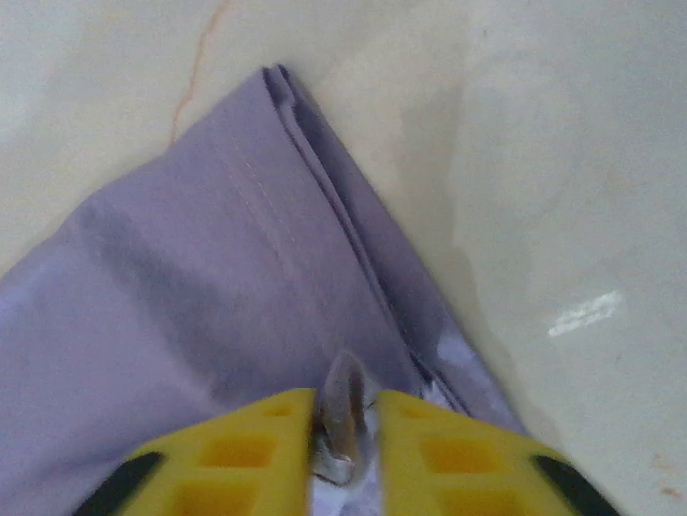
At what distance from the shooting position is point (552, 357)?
0.428ft

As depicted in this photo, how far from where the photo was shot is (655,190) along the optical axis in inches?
4.41

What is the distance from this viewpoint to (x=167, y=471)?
0.197 feet

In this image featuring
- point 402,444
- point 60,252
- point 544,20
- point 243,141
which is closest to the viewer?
point 402,444

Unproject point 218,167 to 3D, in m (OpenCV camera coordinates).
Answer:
(-0.039, -0.029, 0.133)

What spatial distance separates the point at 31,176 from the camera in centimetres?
15.7

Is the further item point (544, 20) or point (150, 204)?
point (150, 204)

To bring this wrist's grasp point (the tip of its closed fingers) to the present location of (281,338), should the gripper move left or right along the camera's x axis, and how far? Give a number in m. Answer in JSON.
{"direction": "left", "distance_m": 0.021}

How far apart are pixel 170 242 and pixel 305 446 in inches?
3.79

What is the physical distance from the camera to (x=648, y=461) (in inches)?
5.20

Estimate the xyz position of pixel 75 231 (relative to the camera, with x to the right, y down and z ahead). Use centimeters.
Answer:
(-9.4, -0.9, 14.8)

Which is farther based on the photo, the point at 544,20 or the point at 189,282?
the point at 189,282

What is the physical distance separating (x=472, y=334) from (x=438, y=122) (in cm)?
6.7

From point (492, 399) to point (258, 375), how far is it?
0.253 ft

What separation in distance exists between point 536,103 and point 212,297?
115mm

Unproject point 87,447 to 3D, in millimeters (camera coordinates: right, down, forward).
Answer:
(-102, 76, 168)

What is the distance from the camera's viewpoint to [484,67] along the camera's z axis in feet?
0.372

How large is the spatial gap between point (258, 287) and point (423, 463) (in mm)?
88

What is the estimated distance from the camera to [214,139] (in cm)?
13.3

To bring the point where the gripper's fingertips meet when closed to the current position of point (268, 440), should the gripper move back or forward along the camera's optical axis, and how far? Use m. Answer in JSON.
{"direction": "back", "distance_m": 0.023}

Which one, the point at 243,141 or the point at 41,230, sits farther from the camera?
the point at 41,230

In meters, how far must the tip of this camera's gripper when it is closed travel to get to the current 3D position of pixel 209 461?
0.035

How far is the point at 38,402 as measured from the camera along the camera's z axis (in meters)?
0.169

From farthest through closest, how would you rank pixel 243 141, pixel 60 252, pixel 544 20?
1. pixel 60 252
2. pixel 243 141
3. pixel 544 20

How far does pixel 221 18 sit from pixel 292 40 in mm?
23

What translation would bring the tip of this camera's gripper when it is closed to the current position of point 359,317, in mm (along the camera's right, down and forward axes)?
(4, -15, 37)

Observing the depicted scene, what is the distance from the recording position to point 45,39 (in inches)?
5.53
